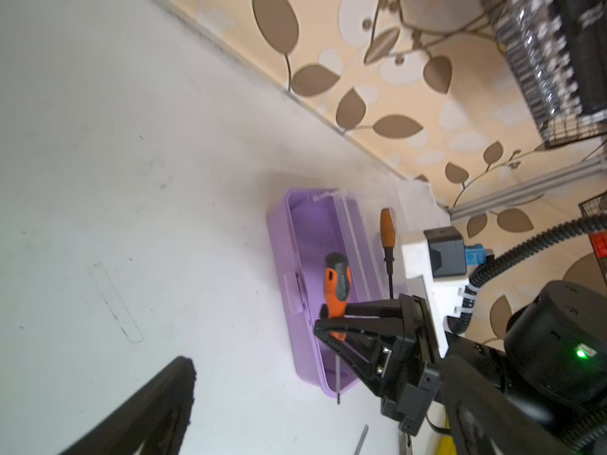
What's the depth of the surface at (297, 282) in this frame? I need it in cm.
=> Around 31.8 cm.
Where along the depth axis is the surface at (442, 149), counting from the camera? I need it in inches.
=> Roughly 25.0 in from the viewpoint.
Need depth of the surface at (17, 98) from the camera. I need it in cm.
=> Estimated at 28.4 cm.
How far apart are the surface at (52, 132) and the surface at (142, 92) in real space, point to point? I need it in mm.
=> It's about 112 mm.
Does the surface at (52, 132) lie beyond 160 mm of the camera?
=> Yes.
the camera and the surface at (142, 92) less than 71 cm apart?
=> Yes.
